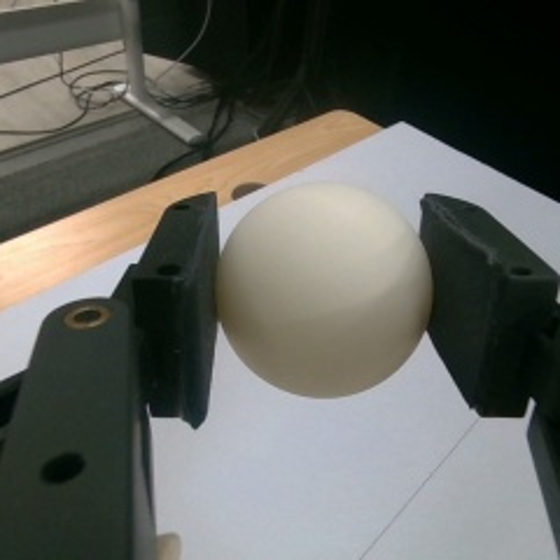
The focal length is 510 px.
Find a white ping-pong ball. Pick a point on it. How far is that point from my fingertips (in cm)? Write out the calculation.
Where the fingertips would meet: pixel (308, 257), depth ≈ 10.8 cm
White ping-pong ball: pixel (323, 285), depth ≈ 9.7 cm
Ahead = object depth - fingertip depth = 9.7 - 10.8 = -1.1 cm
Right of the fingertips ≈ 0.2 cm
Down from the fingertips ≈ 0.6 cm
Total distance = √(ahead² + right² + down²) = √((-1.1)² + 0.2² + 0.6²) = 1.3 cm
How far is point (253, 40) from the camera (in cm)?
182.7
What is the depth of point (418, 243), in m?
0.109
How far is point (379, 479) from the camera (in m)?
0.318
